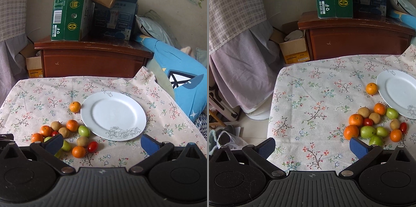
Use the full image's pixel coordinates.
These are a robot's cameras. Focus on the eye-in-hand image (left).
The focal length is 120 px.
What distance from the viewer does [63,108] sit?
0.356m

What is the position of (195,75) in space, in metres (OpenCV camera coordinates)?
(0.248, -0.076, 0.242)

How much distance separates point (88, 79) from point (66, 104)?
167 millimetres

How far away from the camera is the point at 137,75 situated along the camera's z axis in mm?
492

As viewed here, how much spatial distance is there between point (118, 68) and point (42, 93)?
0.328 m

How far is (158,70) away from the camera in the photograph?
419 mm

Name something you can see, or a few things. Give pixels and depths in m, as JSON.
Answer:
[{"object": "dark wooden cabinet", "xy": [94, 59], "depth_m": 0.456}, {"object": "blue cushion", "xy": [183, 86], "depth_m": 0.287}]

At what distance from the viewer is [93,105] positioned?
0.378 m

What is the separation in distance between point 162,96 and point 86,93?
274 millimetres

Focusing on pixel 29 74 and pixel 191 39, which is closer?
pixel 29 74

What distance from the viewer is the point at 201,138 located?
0.233 m

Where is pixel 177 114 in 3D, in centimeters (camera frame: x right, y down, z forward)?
(22.3, 3.1, 30.3)

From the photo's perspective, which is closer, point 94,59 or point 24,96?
point 24,96

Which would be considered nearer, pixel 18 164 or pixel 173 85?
pixel 18 164

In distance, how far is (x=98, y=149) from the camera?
10.59 inches

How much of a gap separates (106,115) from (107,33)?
0.495 metres

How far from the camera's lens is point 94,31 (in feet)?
1.985

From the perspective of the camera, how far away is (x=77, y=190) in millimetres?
40
